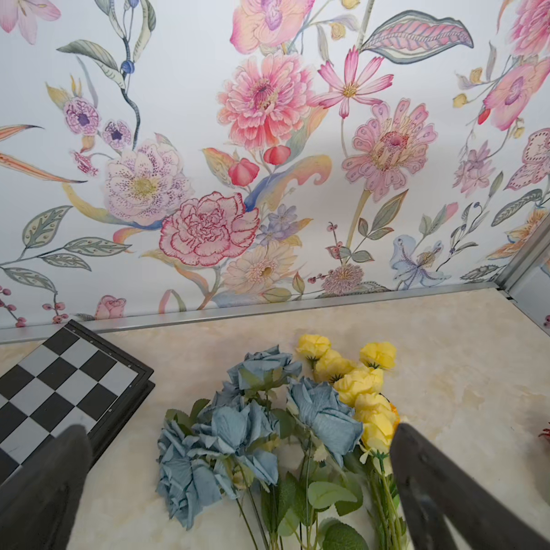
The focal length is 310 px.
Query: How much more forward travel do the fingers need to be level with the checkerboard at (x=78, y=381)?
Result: 23.5 cm
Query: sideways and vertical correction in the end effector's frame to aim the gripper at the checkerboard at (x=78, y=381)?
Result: left by 21.2 cm / down by 21.7 cm
